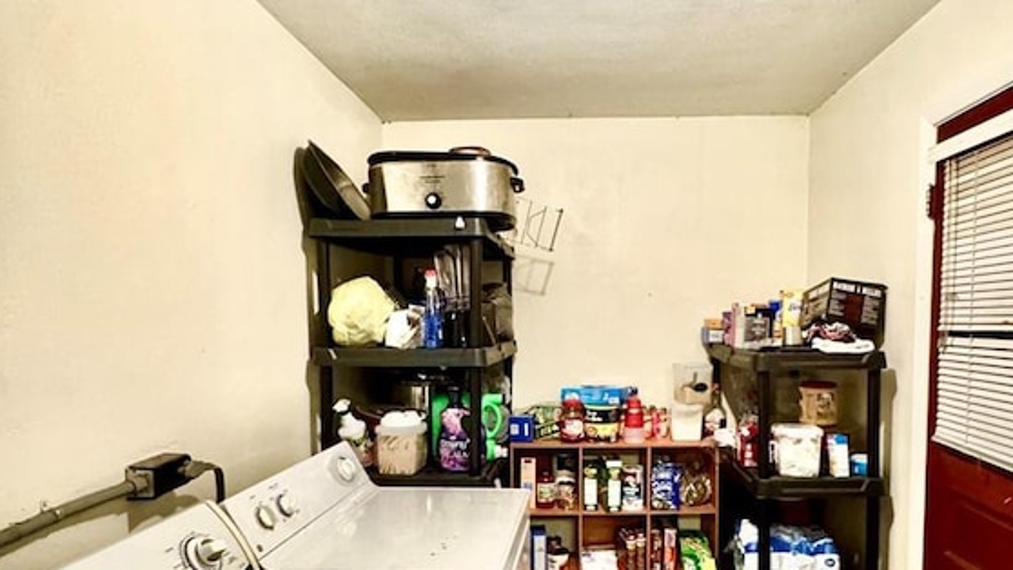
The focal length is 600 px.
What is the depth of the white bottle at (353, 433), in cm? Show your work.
Endpoints: (333, 408), (373, 458)
Actual size: about 22.6 cm
Apparent size = sqrt((373 - 333)^2 + (458 - 408)^2) = 64 px
Distance from the camera = focal length * actual size / apparent size = 600 * 22.6 / 64 = 211.9 cm
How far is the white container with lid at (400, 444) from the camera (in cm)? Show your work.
Endpoints: (400, 410), (400, 478)
Actual size: about 23.7 cm
Apparent size = 478 - 410 = 68 px
Distance from the camera = focal length * actual size / apparent size = 600 * 23.7 / 68 = 209.1 cm
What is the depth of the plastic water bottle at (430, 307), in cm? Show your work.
Endpoints: (432, 266), (432, 348)
Actual size: about 29.6 cm
Apparent size = 348 - 266 = 82 px
Distance from the camera = focal length * actual size / apparent size = 600 * 29.6 / 82 = 216.6 cm
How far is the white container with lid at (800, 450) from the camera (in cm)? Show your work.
Endpoints: (797, 423), (797, 478)
Actual size: about 19.6 cm
Apparent size = 478 - 423 = 55 px
Distance from the camera = focal length * actual size / apparent size = 600 * 19.6 / 55 = 213.8 cm
